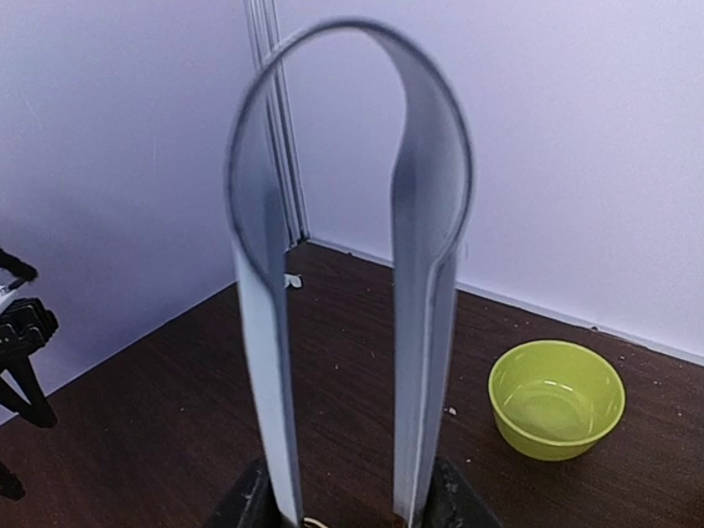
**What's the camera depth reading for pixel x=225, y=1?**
50.2 centimeters

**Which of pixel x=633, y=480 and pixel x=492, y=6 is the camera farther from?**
pixel x=492, y=6

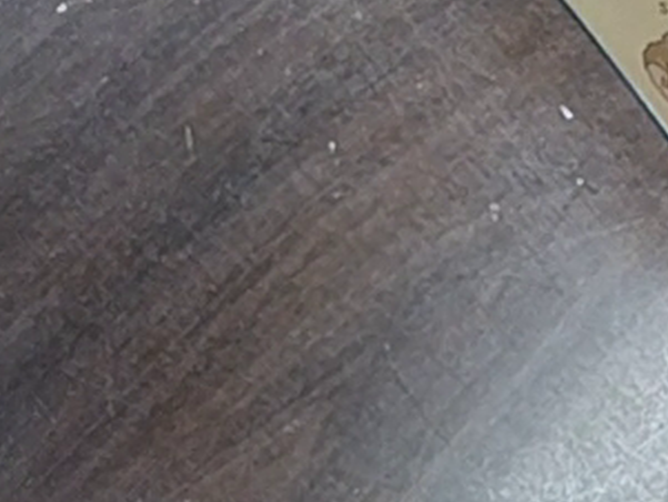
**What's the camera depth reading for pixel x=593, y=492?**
20.6 centimeters

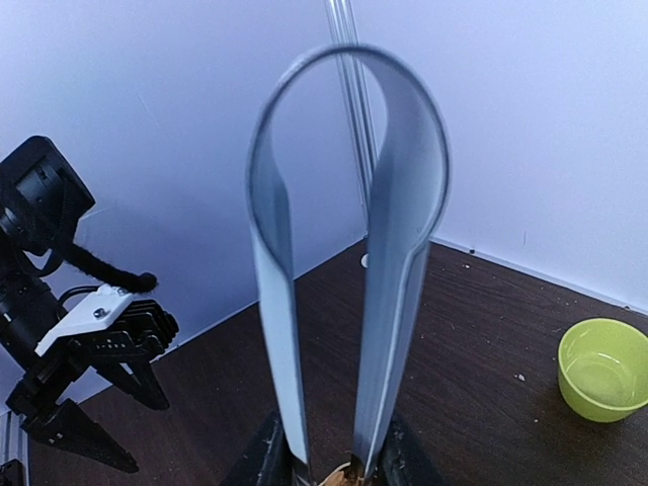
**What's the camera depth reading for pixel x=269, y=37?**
46.2 centimeters

